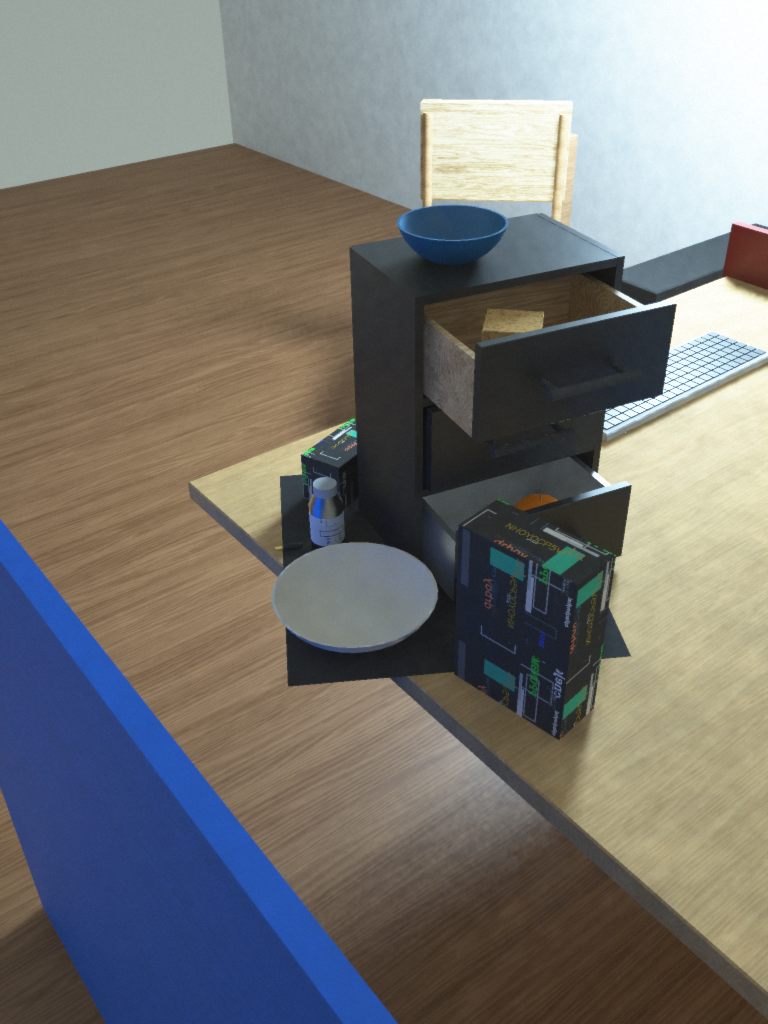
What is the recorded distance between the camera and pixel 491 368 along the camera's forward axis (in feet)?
3.17

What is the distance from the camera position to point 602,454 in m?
1.47

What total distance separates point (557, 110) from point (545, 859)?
2003 millimetres

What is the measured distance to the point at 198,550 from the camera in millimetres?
2467

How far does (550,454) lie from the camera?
1.20 metres

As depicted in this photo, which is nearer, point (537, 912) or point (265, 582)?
point (537, 912)

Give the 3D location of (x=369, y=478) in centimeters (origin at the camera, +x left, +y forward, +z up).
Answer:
(1.9, 129.0, 4.4)

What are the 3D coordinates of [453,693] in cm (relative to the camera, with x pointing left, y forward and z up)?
(-7.5, 106.9, -19.7)

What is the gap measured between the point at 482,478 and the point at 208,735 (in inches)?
40.60

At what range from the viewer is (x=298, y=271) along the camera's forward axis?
402.9 centimetres

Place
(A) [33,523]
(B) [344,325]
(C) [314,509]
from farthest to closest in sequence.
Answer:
(B) [344,325] → (A) [33,523] → (C) [314,509]

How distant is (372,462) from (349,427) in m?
0.16

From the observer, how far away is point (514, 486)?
1.35m

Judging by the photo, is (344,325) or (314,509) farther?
(344,325)

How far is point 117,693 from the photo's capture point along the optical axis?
638 mm

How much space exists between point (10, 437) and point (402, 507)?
6.865ft

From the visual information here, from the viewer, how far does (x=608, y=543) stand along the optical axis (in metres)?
1.22

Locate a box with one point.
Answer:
(531,615)
